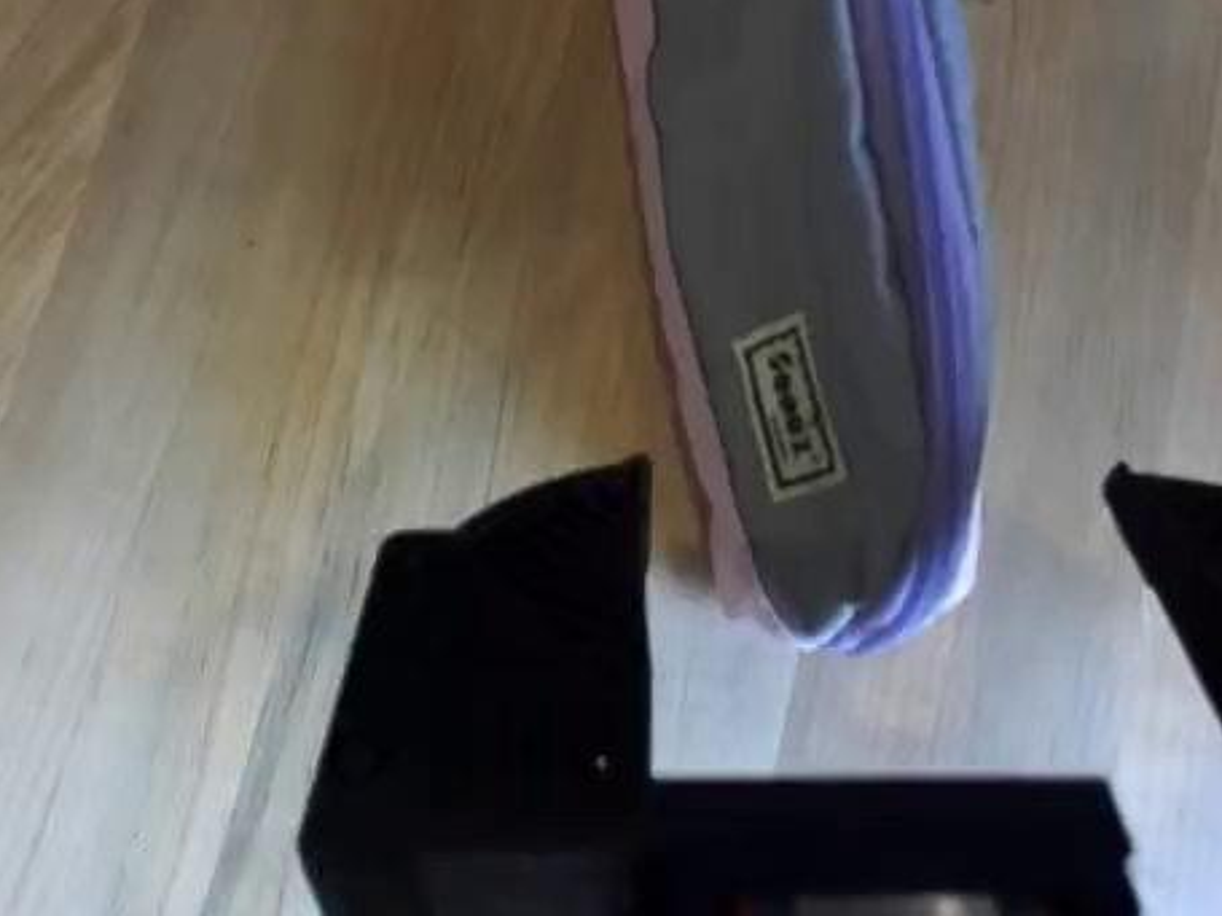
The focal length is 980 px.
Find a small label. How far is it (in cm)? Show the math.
Location: (788, 409)
Opposite edges: (766, 327), (810, 493)
Size in pixels = √((810 - 766)² + (493 - 327)²) = 172 px
Real size ≈ 3.8 cm
Depth = focal length × real size / size in pixels = 980 × 3.8 / 172 = 21.7 cm
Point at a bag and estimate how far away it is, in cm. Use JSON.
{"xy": [764, 208], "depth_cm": 21.2}
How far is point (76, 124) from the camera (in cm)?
28.5
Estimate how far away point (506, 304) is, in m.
0.281
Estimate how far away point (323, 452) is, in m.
0.272
